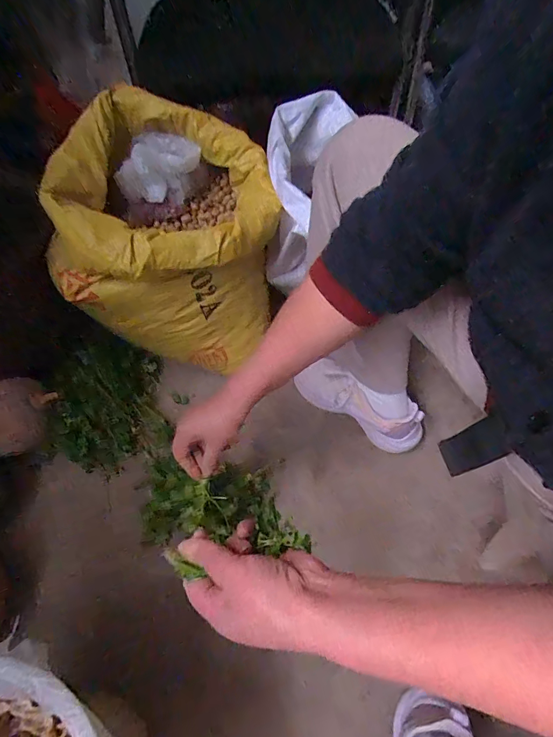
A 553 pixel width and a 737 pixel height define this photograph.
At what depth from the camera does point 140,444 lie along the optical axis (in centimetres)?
69.8

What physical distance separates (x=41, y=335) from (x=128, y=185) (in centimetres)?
30.3

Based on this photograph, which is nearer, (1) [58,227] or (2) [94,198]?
(1) [58,227]

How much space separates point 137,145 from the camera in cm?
62.0

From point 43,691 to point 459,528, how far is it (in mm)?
585

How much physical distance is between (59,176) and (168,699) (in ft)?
2.447

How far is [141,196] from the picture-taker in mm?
683

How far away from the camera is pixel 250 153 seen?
62.9 cm

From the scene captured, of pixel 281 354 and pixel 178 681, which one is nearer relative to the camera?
pixel 281 354

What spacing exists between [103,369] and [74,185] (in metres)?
0.314

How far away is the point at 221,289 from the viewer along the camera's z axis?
0.648m

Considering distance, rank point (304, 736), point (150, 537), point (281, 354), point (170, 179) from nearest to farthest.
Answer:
point (281, 354) < point (304, 736) < point (150, 537) < point (170, 179)

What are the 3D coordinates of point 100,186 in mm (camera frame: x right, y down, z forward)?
(-294, -304, 634)

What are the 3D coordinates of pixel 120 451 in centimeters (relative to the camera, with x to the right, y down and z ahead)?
(-27.9, 14.9, 68.1)

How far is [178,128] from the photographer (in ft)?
2.074

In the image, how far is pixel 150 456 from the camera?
0.693m

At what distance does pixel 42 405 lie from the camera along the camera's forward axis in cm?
64.3

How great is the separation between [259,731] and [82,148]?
85.7 cm

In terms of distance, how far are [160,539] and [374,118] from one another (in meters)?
0.654

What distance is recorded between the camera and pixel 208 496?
519mm

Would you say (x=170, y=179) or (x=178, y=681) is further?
(x=170, y=179)

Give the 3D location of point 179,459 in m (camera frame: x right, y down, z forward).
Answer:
(-0.129, 0.121, 0.503)

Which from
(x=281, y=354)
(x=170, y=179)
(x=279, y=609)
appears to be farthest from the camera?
(x=170, y=179)
